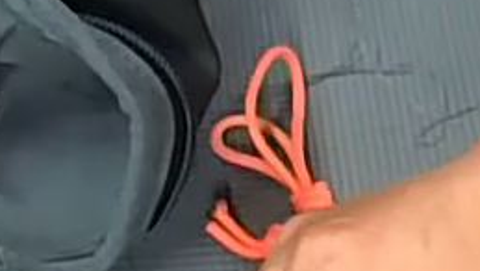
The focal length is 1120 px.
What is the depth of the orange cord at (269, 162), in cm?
37.4
